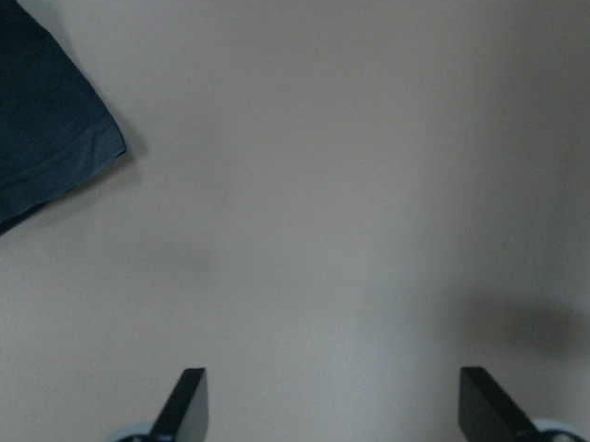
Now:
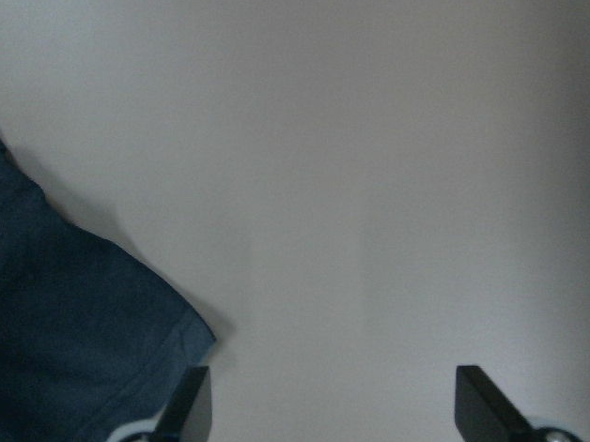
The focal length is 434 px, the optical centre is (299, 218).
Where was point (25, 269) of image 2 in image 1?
out of view
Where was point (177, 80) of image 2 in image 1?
out of view
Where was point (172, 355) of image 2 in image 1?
[80, 152]
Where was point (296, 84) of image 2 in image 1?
out of view
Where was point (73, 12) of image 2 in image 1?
out of view
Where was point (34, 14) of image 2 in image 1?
out of view
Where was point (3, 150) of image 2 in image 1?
out of view
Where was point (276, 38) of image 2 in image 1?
out of view
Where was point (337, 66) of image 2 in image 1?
out of view
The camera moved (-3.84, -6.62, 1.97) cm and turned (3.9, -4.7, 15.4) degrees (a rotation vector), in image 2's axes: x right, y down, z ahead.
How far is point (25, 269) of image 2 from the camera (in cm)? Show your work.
Same point in image 1: out of view, so can't triangulate
Depth by eye ≈ 25.5 cm
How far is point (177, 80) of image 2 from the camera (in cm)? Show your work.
Same point in image 1: out of view, so can't triangulate
Depth by eye ≈ 30.5 cm
